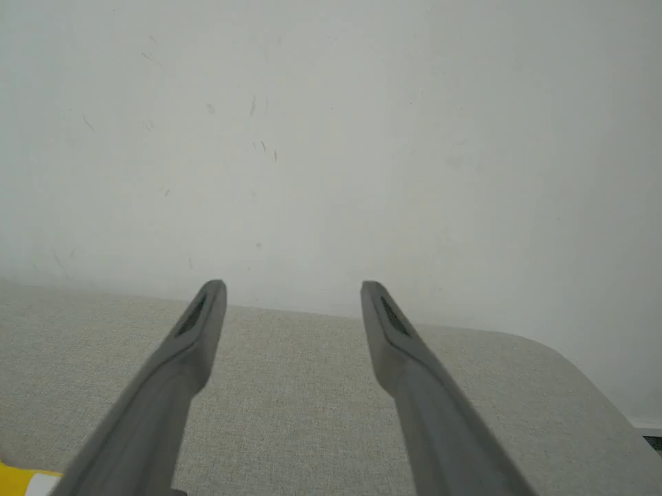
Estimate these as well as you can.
**Question:** So how far away from us is the point at (507, 229) in this picture?
**Answer:** 556 millimetres

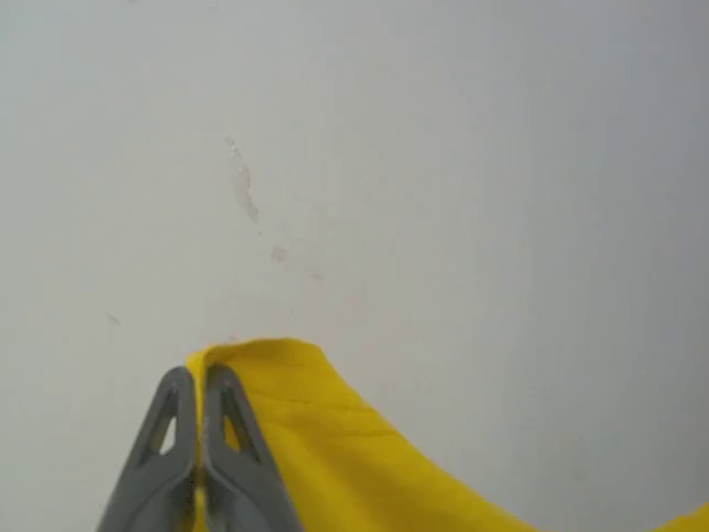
**Question:** So how far away from us is the point at (622, 433) in this picture?
**Answer:** 746 millimetres

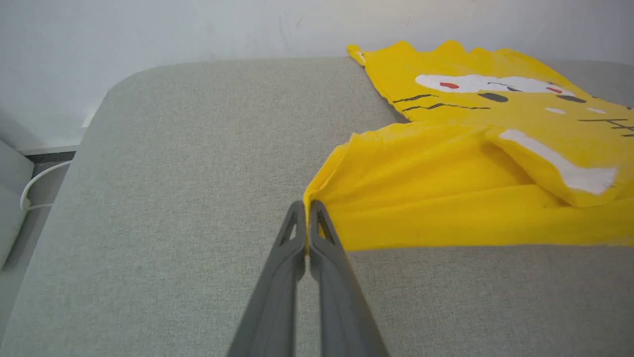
**Question:** So how far away from us is the garment near (446, 198) in this picture?
**Answer:** 143 millimetres

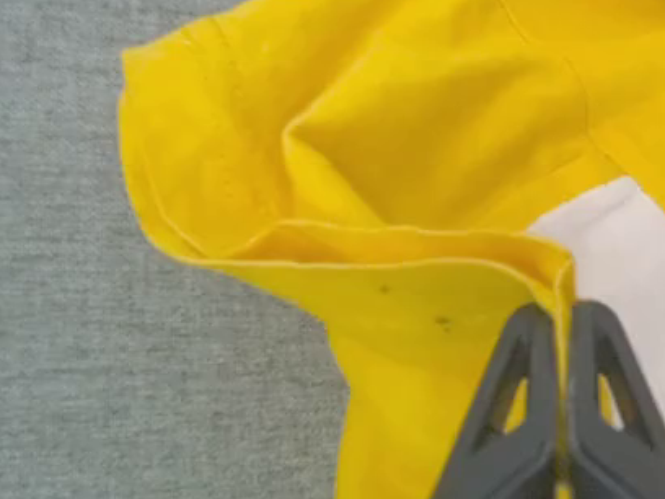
**Question:** So how far away from us is the point at (584, 77) in this picture?
**Answer:** 168 millimetres

